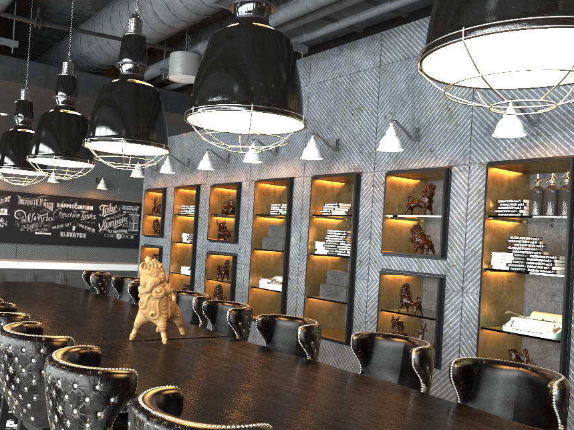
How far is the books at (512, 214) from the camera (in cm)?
496.9
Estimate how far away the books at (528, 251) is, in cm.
486.8
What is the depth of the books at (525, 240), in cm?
488.4
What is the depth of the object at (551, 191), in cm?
464.4
